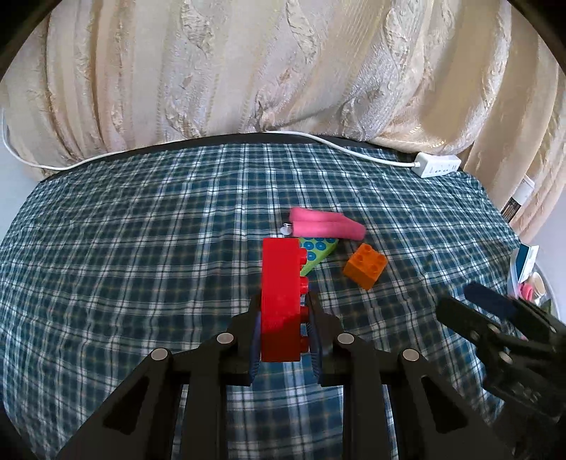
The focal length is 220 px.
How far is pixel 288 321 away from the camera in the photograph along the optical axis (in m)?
0.10

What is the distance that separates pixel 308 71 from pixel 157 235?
0.34 meters

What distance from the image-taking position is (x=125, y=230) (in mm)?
210

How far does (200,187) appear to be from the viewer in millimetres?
267

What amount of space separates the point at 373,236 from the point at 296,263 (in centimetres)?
16.1

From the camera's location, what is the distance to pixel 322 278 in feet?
0.64

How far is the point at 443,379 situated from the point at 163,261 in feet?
0.74

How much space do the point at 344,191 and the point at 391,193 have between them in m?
0.08

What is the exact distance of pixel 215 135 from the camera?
37.5 centimetres

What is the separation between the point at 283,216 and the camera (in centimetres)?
24.5

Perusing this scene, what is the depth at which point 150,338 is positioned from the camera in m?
0.14

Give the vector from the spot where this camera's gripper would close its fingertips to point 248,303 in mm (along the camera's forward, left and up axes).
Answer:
(42, 29, -17)

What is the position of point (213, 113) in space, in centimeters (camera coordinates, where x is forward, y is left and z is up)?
(33.7, 13.0, 23.2)

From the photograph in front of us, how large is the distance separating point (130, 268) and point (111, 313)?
5.2 centimetres

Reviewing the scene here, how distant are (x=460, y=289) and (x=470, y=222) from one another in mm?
176

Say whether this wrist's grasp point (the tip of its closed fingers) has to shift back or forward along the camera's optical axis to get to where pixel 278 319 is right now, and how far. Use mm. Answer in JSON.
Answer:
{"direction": "back", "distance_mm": 31}

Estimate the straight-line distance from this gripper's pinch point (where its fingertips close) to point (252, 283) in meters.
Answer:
0.06

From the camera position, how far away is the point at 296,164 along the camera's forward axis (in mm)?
325

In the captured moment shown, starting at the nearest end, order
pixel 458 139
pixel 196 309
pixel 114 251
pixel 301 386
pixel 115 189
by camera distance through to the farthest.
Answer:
1. pixel 301 386
2. pixel 196 309
3. pixel 114 251
4. pixel 115 189
5. pixel 458 139

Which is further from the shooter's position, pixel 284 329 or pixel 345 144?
pixel 345 144

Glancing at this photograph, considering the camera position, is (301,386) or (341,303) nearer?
(301,386)

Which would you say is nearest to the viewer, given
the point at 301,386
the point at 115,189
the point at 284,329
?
the point at 284,329

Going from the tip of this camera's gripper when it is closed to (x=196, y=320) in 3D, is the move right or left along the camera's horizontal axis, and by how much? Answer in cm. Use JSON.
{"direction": "left", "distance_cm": 6.9}

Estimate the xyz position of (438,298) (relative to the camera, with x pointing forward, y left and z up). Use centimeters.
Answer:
(18.4, -16.5, -6.3)

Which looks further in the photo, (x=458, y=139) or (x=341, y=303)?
(x=458, y=139)

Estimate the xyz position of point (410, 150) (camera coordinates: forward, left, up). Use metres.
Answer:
(0.354, -0.251, 0.176)

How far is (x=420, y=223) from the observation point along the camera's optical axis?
10.29 inches
